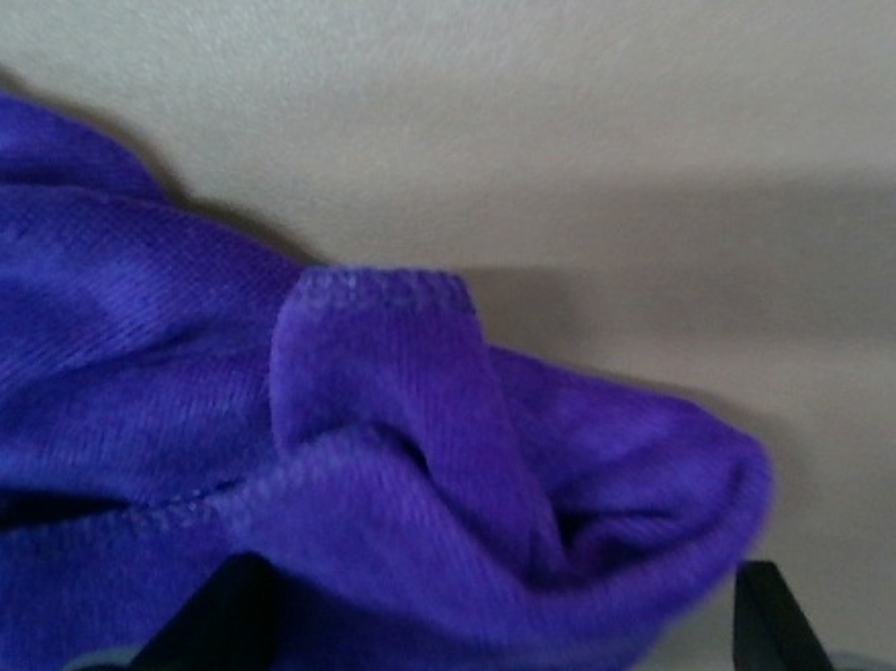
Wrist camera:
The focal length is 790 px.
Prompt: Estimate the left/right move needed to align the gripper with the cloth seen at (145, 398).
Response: Best guess: 6.0 cm left.

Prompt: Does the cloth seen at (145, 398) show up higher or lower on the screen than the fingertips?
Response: The cloth seen at (145, 398) is higher in the photo.

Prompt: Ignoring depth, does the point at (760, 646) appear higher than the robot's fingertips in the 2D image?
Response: No.

